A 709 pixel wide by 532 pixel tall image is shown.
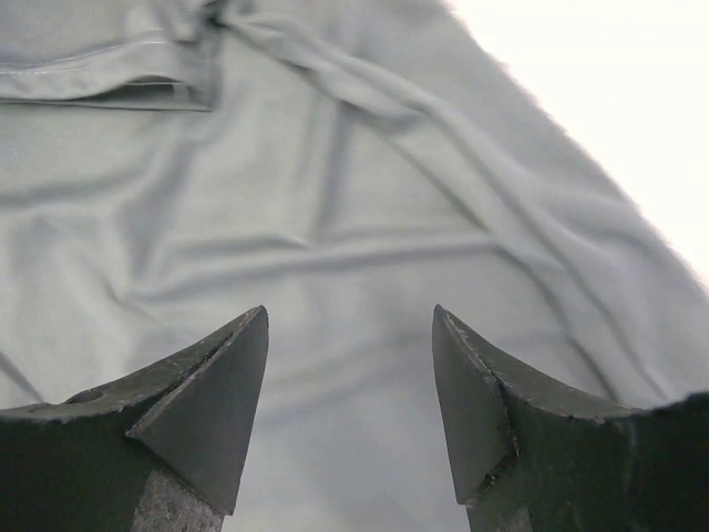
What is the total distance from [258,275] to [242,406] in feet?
0.433

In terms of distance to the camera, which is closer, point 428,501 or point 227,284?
point 227,284

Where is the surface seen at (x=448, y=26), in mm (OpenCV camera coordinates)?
(46, -128, 234)

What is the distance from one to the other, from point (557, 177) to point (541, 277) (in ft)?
0.190

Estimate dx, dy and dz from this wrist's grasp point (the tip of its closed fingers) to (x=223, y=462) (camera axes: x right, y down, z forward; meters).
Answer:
(-0.028, 0.029, -0.046)

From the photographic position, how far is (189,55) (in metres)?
0.228

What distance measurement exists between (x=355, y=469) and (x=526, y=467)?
0.225 m

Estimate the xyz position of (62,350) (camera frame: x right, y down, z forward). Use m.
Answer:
(-0.170, 0.049, 0.244)

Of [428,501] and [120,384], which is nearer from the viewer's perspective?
[120,384]

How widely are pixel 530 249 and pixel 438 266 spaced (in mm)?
55

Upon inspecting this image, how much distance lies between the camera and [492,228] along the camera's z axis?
250 mm

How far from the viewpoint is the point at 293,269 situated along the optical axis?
244mm

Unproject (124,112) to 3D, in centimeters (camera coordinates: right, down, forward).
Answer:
(-12.7, -8.0, 22.9)

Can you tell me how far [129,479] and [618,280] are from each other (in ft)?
0.887

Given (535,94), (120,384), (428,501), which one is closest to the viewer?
(120,384)

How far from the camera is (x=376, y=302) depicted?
0.250 m

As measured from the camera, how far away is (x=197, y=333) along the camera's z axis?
0.806 feet

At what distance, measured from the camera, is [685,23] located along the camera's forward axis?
241 millimetres

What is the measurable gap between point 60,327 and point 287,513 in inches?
6.76

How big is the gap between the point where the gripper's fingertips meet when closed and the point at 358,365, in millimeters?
113

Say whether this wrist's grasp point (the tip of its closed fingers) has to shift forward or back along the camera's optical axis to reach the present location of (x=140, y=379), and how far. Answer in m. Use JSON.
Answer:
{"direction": "back", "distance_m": 0.063}

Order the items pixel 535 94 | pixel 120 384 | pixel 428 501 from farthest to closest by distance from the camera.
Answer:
1. pixel 428 501
2. pixel 535 94
3. pixel 120 384

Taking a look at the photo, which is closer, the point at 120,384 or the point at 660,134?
the point at 120,384

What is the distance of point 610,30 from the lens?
0.785 feet

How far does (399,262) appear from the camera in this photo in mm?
248

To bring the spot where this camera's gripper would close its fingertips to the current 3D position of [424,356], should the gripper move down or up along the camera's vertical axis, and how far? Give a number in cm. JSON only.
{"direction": "down", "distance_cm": 3.6}

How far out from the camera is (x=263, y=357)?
14.2 cm
